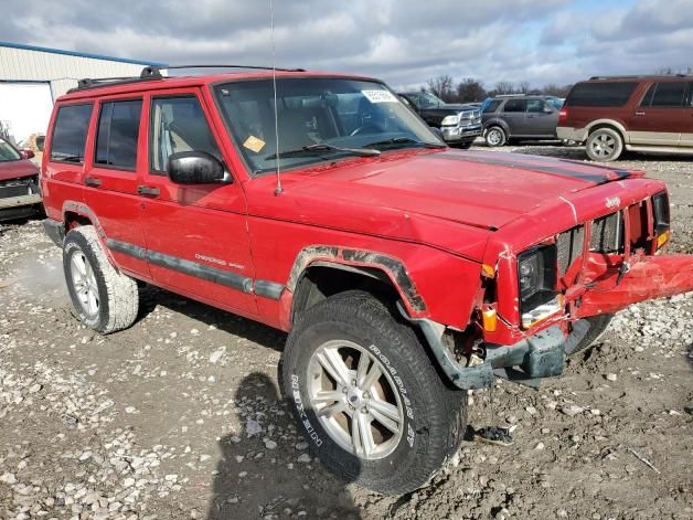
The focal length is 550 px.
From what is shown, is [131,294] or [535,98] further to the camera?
[535,98]

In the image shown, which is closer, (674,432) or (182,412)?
(674,432)

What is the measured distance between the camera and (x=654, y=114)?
12.6m

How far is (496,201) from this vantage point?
2.47 metres

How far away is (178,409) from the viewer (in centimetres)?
370

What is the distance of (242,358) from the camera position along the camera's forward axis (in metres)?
4.30

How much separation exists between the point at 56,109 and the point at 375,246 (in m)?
4.07

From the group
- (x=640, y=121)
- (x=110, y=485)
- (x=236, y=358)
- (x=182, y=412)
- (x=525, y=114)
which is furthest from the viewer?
(x=525, y=114)

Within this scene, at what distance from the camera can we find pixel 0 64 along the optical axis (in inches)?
975

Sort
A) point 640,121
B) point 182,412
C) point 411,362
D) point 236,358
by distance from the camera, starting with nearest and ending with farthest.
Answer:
point 411,362 → point 182,412 → point 236,358 → point 640,121

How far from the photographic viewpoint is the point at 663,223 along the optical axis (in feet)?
10.3

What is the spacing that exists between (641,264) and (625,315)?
1890mm

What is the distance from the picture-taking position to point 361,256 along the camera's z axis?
252 cm

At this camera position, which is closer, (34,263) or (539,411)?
(539,411)

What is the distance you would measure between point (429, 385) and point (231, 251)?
1.52 meters

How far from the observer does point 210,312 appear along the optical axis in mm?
5267

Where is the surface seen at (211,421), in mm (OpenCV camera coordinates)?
(-859, 1024, 3521)

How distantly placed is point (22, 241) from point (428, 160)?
26.4 feet

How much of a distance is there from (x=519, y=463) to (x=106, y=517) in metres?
2.13

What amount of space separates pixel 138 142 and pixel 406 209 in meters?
2.33

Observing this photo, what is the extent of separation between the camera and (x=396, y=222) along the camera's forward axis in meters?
2.43

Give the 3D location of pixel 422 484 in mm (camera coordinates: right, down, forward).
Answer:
(355, 1051, 2601)

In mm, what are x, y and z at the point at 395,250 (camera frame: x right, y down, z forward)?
(214, -43, 2414)
